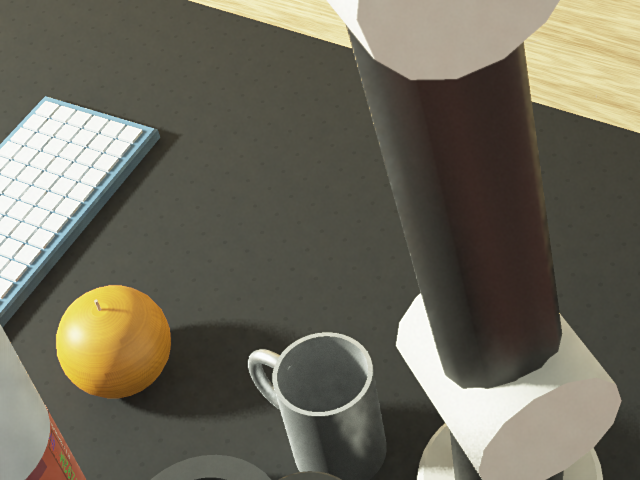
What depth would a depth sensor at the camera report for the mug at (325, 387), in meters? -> 0.844 m
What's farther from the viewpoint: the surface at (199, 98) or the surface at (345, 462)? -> the surface at (199, 98)
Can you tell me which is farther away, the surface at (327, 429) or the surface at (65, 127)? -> the surface at (65, 127)
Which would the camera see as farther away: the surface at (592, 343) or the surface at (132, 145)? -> the surface at (132, 145)
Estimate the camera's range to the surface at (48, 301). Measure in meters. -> 0.980 m
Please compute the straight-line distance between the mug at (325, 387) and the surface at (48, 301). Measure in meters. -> 0.268 m
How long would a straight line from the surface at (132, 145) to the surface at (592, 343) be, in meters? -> 0.442 m
